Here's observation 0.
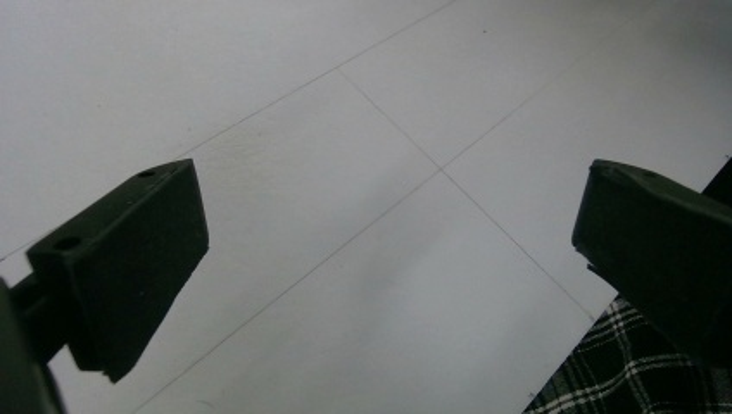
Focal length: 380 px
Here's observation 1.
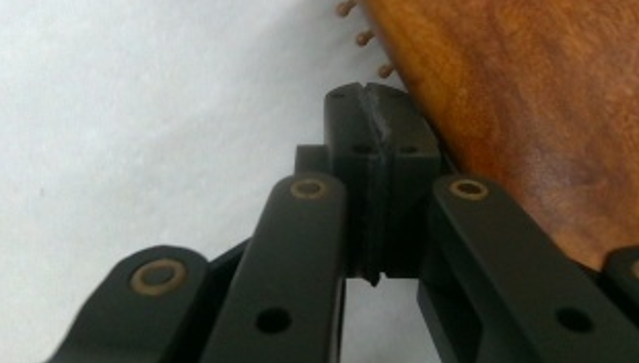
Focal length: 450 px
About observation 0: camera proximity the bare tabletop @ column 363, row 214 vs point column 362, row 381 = Point column 362, row 381.
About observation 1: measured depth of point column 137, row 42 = 121 mm.
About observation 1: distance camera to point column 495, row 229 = 70 mm.
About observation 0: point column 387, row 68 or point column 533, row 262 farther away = Point column 387, row 68.
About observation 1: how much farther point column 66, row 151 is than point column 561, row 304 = 67 mm.
